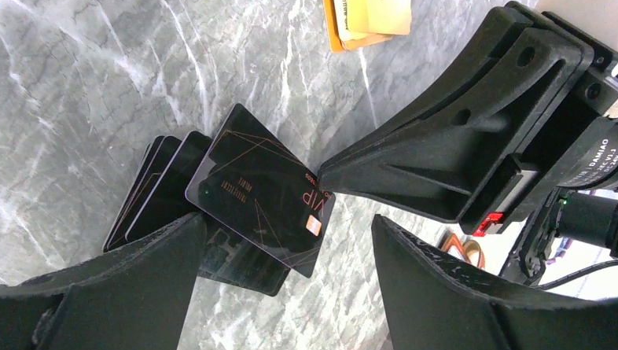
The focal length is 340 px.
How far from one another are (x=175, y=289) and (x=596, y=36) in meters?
0.191

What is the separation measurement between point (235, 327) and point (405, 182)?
0.123 metres

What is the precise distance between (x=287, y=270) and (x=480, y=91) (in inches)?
5.20

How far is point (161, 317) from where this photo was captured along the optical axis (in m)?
0.102

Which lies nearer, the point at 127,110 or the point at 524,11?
the point at 127,110

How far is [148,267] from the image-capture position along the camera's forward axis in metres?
0.093

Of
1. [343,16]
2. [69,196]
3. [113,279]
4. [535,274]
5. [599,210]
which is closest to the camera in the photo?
[113,279]

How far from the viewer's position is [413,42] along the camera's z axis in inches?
9.13

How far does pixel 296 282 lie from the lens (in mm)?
206

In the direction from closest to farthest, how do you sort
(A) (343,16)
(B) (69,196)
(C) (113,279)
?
1. (C) (113,279)
2. (B) (69,196)
3. (A) (343,16)

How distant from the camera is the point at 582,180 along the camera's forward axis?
0.560ft

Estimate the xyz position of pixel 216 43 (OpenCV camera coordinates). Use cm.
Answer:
(-4.1, -5.8, 15.0)

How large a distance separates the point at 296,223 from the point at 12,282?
0.390 feet

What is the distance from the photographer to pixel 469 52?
0.167 m

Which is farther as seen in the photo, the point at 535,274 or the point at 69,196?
the point at 535,274

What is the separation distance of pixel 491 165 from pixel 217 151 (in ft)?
0.421

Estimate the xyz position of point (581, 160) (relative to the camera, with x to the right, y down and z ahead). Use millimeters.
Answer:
(128, -7, 160)

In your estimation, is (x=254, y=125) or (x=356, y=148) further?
(x=356, y=148)

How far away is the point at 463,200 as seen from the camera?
7.18 inches

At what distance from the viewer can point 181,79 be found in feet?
0.472

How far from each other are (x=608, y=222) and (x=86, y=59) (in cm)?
53.5

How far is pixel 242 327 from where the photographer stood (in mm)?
187

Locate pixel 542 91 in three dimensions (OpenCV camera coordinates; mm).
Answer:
(94, -34, 139)
